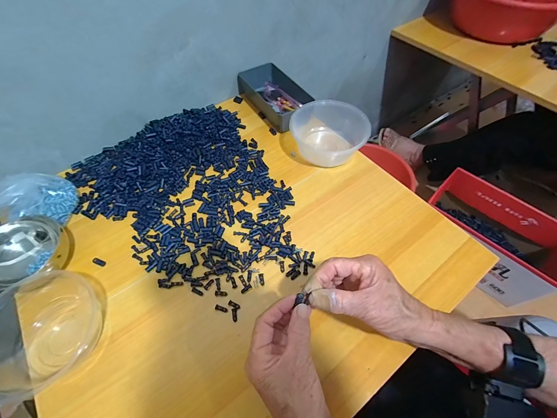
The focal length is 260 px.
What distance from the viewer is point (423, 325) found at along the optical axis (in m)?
0.262

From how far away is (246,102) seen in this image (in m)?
0.617

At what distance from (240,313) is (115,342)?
163 millimetres

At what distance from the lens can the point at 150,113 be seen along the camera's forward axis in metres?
0.535

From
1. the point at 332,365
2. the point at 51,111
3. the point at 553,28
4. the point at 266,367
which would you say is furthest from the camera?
the point at 553,28

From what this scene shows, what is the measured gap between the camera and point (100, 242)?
0.422 metres

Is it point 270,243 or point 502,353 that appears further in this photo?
point 270,243

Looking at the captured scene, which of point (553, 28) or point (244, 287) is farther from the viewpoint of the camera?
point (553, 28)

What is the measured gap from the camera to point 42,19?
36.0 cm

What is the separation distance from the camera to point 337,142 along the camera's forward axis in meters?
0.534

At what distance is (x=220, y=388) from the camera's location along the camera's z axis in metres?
0.308

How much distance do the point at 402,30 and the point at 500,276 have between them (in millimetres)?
783

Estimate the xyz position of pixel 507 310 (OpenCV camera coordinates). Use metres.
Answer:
(0.709, 0.314, 0.817)

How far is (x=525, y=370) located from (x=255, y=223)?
13.94 inches

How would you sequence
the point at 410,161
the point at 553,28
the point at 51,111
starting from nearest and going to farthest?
the point at 51,111, the point at 553,28, the point at 410,161

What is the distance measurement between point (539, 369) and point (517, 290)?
673mm

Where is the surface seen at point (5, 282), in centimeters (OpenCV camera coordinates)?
(-35.9, 9.6, 34.6)

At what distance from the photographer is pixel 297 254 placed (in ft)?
1.321

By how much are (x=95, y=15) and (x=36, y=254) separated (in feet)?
1.202

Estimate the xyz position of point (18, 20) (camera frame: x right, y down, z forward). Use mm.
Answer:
(-342, -248, 347)

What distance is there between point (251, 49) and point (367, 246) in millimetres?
473

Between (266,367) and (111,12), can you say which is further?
(111,12)

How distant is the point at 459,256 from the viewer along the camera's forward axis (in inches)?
15.77
